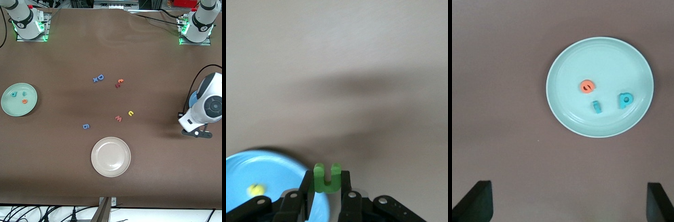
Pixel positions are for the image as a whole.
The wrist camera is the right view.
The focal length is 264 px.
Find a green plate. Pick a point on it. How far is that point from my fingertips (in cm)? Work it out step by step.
Where the fingertips would meet: pixel (572, 188), depth ~ 16.4 cm
Green plate: pixel (601, 62), depth ~ 48.7 cm
Forward = object depth - fingertip depth = 48.7 - 16.4 = 32.3 cm
Right of the fingertips ~ 3.2 cm
Down from the fingertips ~ -11.6 cm
Straight-line distance = sqrt(forward**2 + right**2 + down**2) = sqrt(32.3**2 + 3.2**2 + (-11.6)**2) = 34.5 cm
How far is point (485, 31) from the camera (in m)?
0.469
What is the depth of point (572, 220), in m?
0.634
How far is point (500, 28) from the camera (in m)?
0.467
